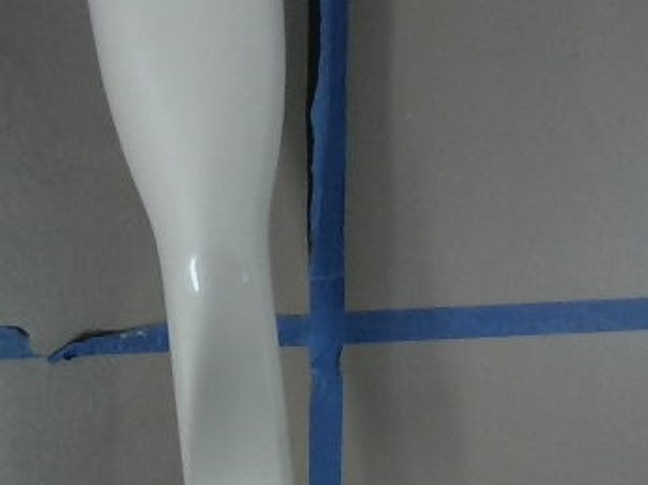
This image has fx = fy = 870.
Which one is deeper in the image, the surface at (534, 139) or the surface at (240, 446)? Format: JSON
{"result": "surface at (534, 139)"}
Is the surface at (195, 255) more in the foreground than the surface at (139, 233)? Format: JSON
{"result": true}
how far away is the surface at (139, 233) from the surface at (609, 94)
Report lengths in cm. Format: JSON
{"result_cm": 13.0}
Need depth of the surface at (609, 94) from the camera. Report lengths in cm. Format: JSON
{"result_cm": 24.1}
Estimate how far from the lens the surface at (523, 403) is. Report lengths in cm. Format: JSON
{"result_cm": 26.2}
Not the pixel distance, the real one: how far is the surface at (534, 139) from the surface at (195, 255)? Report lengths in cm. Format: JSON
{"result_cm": 10.8}
